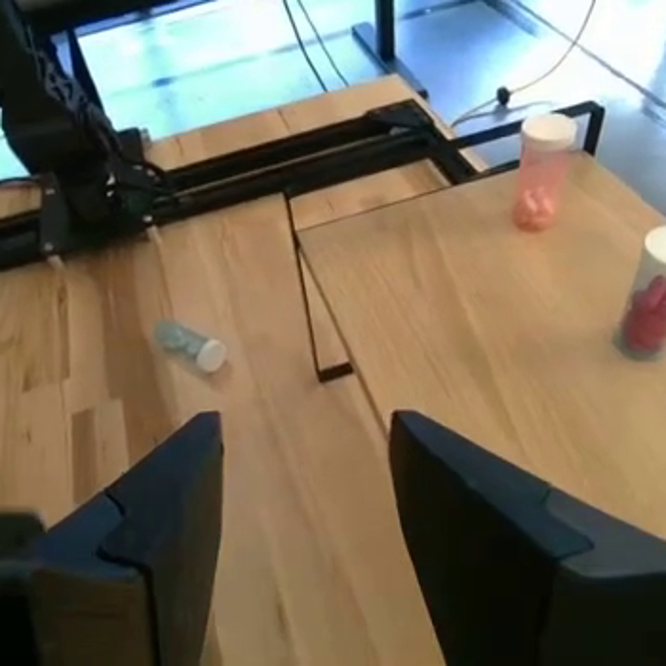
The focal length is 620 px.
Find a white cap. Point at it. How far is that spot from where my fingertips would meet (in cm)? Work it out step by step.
Where the fingertips would meet: pixel (319, 434), depth ≈ 10.9 cm
White cap: pixel (547, 130), depth ≈ 31.4 cm
Forward = object depth − fingertip depth = 31.4 − 10.9 = 20.5 cm
Right of the fingertips ≈ 13.6 cm
Down from the fingertips ≈ -12.0 cm
Straight-line distance = √(forward² + right² + down²) = √(20.5² + 13.6² + (-12.0)²) = 27.4 cm
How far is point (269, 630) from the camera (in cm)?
36.9
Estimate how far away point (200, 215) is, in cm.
66.3
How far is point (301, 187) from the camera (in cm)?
65.8
